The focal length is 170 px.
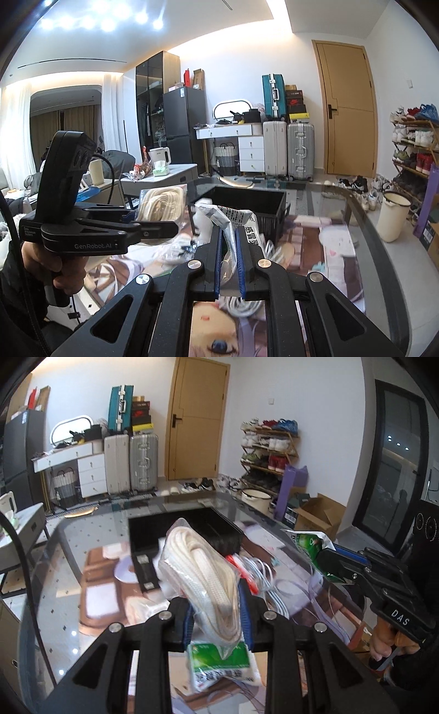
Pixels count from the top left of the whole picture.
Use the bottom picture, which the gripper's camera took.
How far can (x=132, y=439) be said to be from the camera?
1.48 metres

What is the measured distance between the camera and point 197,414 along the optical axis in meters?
2.06

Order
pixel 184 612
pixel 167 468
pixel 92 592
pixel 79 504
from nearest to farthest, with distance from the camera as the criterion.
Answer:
pixel 184 612
pixel 92 592
pixel 79 504
pixel 167 468

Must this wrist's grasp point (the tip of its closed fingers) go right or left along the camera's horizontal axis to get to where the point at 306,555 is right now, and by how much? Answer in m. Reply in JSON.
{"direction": "right", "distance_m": 0.089}

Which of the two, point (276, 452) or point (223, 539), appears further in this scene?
point (276, 452)

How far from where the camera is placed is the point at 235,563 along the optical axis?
0.733ft

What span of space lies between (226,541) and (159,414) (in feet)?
8.16

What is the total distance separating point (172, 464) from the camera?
2354mm

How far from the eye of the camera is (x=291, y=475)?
4.505 ft

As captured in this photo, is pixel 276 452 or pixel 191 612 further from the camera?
pixel 276 452

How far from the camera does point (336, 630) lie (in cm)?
19.4

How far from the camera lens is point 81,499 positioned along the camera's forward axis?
152.2cm

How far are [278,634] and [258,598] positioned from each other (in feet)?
0.11

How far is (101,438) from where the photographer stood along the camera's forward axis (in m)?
1.33

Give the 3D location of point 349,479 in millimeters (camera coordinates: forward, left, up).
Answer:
(1091, -1167, 534)

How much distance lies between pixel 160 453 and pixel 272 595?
99.62 inches

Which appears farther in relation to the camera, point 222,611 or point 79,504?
point 79,504

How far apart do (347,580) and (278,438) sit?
1783mm

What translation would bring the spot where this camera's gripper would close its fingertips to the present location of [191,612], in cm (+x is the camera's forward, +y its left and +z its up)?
(-4.2, 1.5, -0.6)

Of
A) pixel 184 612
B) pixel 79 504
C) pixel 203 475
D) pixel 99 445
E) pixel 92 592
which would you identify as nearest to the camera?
pixel 184 612

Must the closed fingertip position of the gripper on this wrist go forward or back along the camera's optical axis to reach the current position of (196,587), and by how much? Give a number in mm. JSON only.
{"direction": "back", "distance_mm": 38}

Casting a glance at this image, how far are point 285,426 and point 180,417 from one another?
1577mm

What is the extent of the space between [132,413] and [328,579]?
2.29m

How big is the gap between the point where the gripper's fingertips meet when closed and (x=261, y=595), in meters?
0.13

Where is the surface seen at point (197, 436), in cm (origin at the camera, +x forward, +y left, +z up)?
(229.4, 33.0, 161.6)

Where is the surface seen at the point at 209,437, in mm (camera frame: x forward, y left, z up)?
(2384, 158, 1659)

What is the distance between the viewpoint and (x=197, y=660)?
0.15 meters
